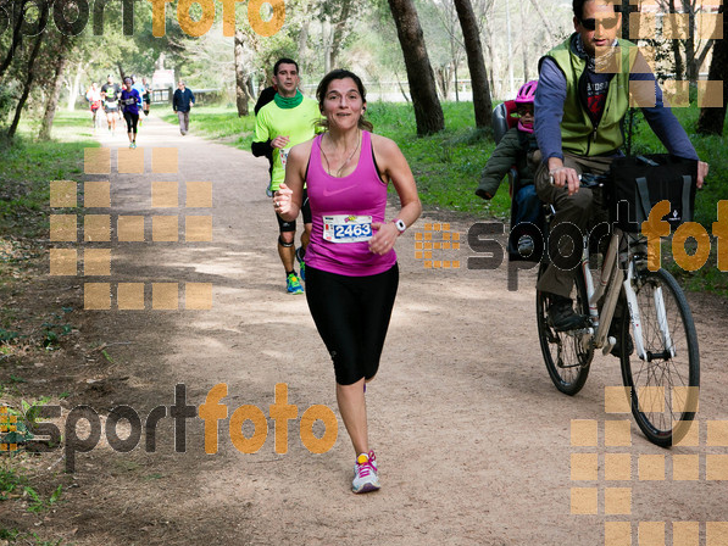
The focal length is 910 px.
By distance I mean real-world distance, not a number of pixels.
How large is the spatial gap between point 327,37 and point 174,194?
2934cm

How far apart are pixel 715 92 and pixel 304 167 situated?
1449cm

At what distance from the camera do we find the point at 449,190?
1570cm

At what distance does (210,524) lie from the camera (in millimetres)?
4319

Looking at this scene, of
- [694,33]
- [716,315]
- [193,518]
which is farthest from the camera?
[694,33]

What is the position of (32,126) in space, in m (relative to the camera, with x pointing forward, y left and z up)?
(34.79, 12.83, 5.68)

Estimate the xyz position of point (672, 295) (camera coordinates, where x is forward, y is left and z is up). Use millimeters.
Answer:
(4813, -1631, -119)

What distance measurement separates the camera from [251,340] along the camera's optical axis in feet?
24.7

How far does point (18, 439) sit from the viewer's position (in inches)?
214

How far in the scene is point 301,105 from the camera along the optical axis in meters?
8.65

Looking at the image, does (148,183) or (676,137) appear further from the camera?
(148,183)

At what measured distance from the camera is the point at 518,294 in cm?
898

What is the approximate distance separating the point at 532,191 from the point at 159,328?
3896 mm

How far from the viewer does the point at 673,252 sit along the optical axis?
31.6ft

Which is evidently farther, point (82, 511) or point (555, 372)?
point (555, 372)

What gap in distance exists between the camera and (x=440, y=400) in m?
5.95

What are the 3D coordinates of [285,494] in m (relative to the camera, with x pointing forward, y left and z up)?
(4.65, 0.40, -1.13)

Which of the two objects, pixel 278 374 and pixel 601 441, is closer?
pixel 601 441

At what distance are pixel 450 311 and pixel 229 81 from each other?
64.2 metres

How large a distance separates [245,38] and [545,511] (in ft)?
147

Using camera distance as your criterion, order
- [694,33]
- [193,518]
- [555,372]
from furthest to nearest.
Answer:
[694,33], [555,372], [193,518]

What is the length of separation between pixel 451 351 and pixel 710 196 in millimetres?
6934

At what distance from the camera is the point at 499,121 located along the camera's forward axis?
5907 millimetres
